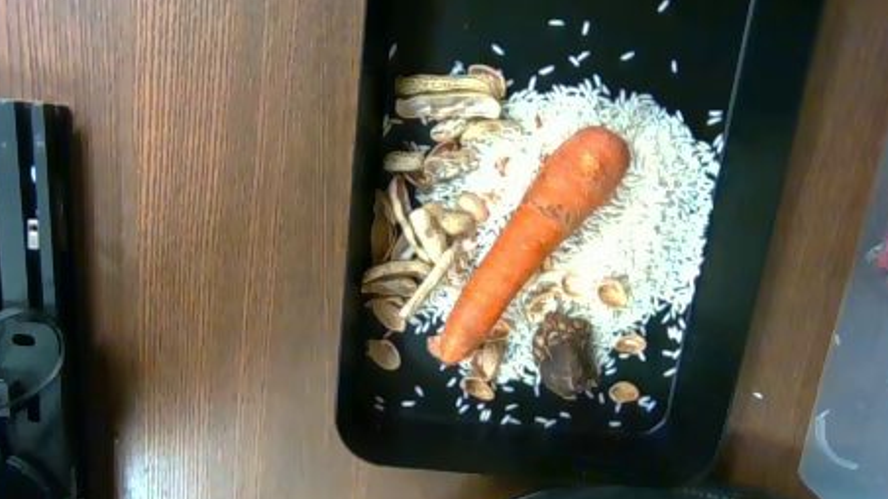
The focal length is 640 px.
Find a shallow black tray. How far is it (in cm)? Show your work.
Position in the image: (456, 2)
Endpoints: (354, 190), (771, 222)
Size in pixels = √((771 − 354)² + (222 − 190)²) = 418 px
True size ≈ 20.3 cm
Depth = focal length × true size / size in pixels = 640 × 20.3 / 418 = 31.1 cm
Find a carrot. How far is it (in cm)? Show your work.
Position in the image: (578, 179)
Endpoints: (433, 345), (616, 134)
Size in pixels = √((616 − 433)² + (345 − 134)²) = 279 px
True size ≈ 13.1 cm
Depth = focal length × true size / size in pixels = 640 × 13.1 / 279 = 30.1 cm
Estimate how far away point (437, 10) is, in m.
0.300
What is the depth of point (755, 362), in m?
0.343
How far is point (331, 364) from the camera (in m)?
0.340
